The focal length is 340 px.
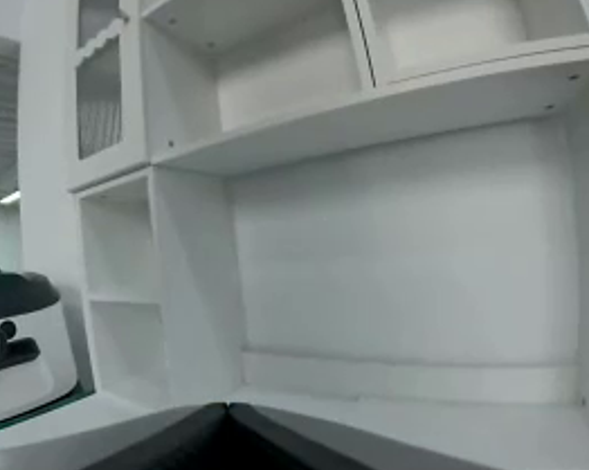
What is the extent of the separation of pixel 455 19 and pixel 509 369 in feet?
2.111

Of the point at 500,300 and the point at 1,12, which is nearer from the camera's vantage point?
the point at 500,300

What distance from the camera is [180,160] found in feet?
1.938

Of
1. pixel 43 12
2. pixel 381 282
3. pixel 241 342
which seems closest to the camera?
pixel 381 282

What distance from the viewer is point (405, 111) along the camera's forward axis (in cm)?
47.4

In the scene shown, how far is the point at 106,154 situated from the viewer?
626 millimetres

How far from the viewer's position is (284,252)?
74.8 cm

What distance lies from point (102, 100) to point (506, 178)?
2.660ft

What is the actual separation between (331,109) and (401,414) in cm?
52.0

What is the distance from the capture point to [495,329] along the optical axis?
0.572 m

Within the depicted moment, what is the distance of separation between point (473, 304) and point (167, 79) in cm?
73.9

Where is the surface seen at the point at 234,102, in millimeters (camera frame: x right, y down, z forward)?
(-138, -323, 788)

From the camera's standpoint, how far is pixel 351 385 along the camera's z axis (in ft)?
2.200

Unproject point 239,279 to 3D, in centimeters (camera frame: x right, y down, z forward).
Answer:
(-13.0, 10.8, 80.1)

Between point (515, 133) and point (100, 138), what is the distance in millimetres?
811

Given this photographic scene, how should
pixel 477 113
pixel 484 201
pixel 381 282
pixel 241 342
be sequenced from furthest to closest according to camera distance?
pixel 241 342
pixel 381 282
pixel 484 201
pixel 477 113

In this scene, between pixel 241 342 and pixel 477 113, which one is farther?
pixel 241 342

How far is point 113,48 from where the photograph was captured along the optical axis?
61.8 centimetres

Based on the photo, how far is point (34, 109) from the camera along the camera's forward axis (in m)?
1.287

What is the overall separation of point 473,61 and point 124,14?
0.660 metres

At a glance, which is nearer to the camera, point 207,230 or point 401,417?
point 401,417

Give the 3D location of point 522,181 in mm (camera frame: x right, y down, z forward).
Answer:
(396, -93, 547)

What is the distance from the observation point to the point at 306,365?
0.714m
